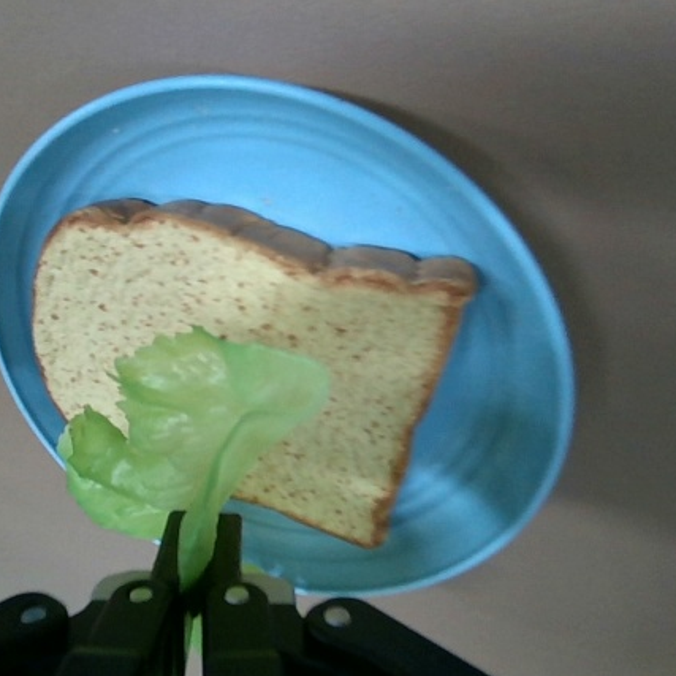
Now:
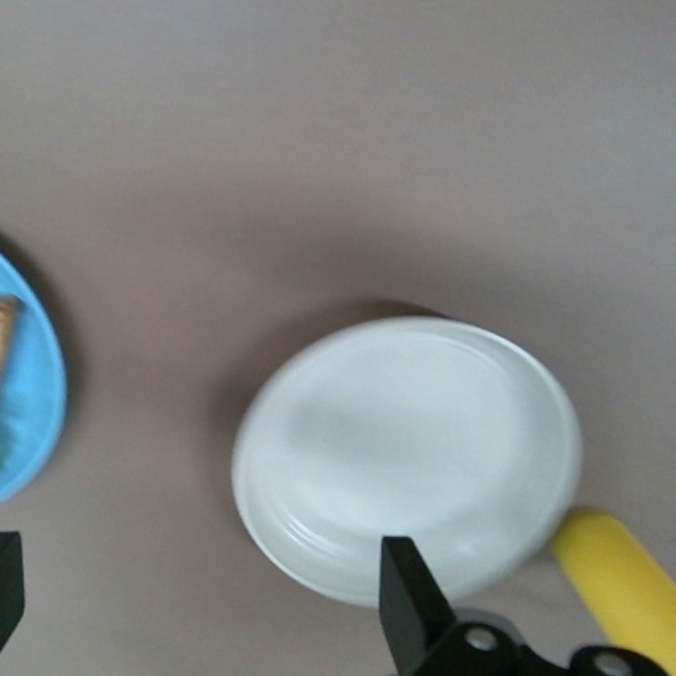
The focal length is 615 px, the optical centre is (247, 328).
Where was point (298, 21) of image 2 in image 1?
out of view
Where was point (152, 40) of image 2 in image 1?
out of view
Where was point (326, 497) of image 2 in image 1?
out of view
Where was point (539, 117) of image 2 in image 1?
out of view
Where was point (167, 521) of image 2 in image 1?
out of view
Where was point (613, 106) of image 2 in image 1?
out of view
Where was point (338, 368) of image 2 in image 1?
out of view
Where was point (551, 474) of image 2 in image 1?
out of view
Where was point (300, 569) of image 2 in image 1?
out of view
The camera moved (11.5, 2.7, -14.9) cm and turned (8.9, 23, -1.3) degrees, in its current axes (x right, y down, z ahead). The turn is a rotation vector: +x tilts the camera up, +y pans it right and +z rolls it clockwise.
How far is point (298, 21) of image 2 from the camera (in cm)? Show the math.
Same point in image 1: out of view, so can't triangulate
Depth by eye ≈ 29.2 cm
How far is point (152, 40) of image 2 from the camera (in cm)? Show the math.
Same point in image 1: out of view, so can't triangulate
Depth by eye ≈ 29.5 cm
